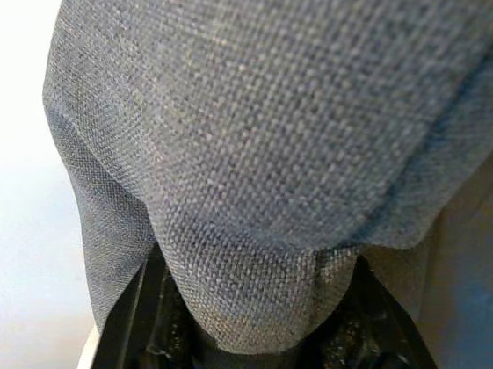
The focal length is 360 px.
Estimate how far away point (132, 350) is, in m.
0.06
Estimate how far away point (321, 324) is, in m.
0.07
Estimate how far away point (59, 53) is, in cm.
7.9
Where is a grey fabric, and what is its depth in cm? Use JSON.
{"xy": [264, 133], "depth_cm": 5.2}
